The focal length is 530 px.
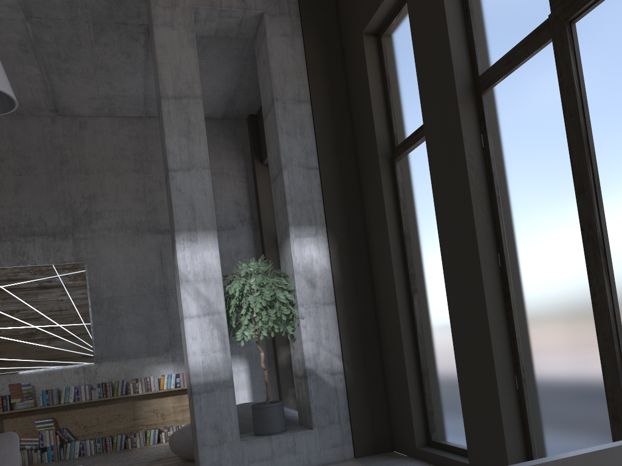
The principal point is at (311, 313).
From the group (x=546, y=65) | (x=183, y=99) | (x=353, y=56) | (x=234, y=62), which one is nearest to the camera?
(x=546, y=65)

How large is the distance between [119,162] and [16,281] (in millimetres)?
2367

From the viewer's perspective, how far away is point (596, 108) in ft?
10.1

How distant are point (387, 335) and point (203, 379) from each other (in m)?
1.90

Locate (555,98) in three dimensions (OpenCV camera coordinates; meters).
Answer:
(1.54, -1.35, 3.36)

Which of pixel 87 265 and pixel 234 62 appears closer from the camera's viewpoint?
pixel 234 62

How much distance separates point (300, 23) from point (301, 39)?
0.60 feet

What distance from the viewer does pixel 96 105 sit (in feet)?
26.0

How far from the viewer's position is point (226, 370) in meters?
5.14

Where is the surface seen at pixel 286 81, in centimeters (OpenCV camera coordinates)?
(-26, -245, 561)

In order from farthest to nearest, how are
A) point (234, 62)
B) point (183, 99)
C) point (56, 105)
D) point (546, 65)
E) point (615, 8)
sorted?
1. point (56, 105)
2. point (234, 62)
3. point (183, 99)
4. point (546, 65)
5. point (615, 8)

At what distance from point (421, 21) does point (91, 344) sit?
619 centimetres

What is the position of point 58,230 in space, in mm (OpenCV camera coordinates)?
(-3770, -1240, 7956)

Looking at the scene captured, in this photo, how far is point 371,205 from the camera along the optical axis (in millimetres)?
5541

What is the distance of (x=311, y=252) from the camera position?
552 cm

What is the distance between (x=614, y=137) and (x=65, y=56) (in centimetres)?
638

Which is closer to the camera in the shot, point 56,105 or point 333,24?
point 333,24

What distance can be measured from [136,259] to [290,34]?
164 inches

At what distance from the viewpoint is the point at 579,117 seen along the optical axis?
123 inches

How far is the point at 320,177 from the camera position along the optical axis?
564cm

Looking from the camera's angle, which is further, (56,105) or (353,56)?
(56,105)

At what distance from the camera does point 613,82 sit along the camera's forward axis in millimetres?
2960

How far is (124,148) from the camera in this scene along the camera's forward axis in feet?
27.4
